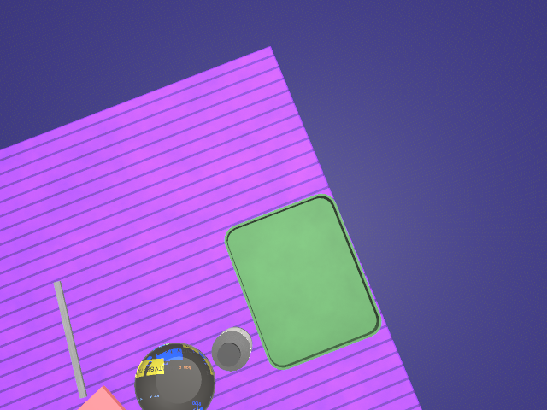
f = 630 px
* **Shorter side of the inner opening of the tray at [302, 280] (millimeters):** 173
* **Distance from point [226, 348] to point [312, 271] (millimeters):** 210
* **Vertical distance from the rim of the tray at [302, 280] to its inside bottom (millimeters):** 27
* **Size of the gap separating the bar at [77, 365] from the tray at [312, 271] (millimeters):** 261
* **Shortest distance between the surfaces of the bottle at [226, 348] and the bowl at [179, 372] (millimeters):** 13
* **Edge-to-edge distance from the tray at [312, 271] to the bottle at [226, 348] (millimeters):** 13
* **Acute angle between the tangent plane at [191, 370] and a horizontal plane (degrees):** 0
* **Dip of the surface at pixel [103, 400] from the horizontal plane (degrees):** 0
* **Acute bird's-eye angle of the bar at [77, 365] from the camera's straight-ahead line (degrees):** 15
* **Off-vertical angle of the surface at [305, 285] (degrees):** 90
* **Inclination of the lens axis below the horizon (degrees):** 83
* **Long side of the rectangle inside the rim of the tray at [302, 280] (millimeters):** 220
